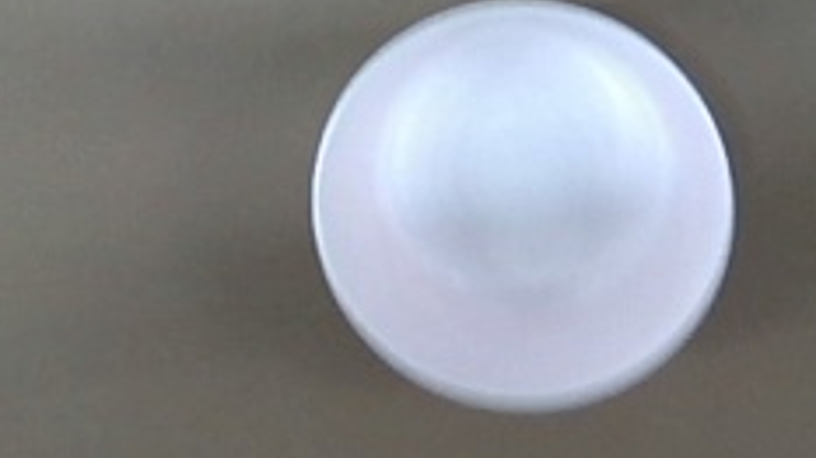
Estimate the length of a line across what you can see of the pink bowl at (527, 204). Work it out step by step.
Actual size ≈ 12.7 cm
Opposite edges: (313, 204), (733, 204)
Size in pixels = 733 - 313 = 420 px
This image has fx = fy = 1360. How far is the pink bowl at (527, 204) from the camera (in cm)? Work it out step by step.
Depth = focal length × actual size / size in pixels = 1360 × 12.7 / 420 = 41.1 cm
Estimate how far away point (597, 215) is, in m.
0.426
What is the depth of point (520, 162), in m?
0.425
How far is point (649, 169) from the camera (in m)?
0.419
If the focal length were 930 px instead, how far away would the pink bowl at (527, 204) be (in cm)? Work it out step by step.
Depth = focal length × actual size / size in pixels = 930 × 12.7 / 420 = 28.1 cm
